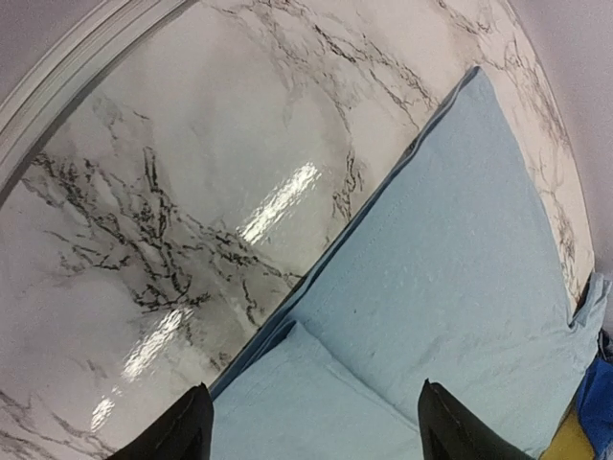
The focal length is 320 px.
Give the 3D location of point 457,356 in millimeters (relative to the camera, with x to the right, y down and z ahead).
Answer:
(123, 102, 243)

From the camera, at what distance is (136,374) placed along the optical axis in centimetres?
14.4

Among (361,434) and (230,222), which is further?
(361,434)

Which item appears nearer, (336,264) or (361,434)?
(336,264)

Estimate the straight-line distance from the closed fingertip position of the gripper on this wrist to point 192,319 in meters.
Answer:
0.086

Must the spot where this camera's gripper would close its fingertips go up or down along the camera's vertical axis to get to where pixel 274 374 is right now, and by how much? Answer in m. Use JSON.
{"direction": "down", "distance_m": 0.027}

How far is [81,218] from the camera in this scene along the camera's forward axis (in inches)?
4.85

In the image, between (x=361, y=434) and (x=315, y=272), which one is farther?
(x=361, y=434)

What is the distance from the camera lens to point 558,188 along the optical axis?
27.8 centimetres

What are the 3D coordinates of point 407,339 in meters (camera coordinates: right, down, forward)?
(0.067, 0.072, 0.213)

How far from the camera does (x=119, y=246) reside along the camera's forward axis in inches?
5.23

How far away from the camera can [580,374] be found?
44.0 cm

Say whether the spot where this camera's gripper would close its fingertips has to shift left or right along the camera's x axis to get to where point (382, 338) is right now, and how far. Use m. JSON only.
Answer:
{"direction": "right", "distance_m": 0.045}

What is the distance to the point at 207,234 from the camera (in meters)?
0.149

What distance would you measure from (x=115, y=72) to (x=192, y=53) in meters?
0.038

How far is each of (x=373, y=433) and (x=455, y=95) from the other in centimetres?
26.0

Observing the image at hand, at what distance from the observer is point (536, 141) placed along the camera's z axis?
0.248m

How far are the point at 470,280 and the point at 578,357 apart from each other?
0.446m

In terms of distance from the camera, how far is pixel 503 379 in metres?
0.293

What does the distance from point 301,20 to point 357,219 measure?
0.116 meters

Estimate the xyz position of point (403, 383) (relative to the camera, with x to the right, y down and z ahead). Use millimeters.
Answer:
(69, 111, 221)

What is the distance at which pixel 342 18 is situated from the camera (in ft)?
0.510

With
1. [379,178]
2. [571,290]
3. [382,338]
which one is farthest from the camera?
[571,290]

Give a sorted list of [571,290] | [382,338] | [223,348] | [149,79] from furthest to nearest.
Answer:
[571,290], [382,338], [223,348], [149,79]

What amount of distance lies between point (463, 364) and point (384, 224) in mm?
163

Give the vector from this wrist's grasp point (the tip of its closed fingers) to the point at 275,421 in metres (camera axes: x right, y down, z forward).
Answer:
(-0.025, 0.064, 0.089)

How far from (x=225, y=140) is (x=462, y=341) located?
0.234 m
